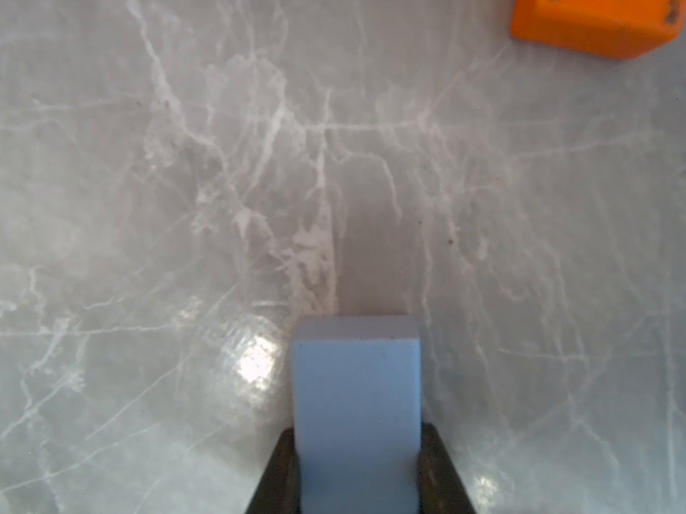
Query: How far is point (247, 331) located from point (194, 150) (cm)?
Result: 4.4 cm.
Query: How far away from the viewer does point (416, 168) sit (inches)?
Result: 3.4 in.
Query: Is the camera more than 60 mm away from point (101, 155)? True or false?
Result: True.
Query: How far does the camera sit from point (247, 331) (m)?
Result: 0.097 m.
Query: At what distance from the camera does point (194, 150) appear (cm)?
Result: 9.0 cm.
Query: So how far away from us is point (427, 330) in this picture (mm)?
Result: 93 mm.
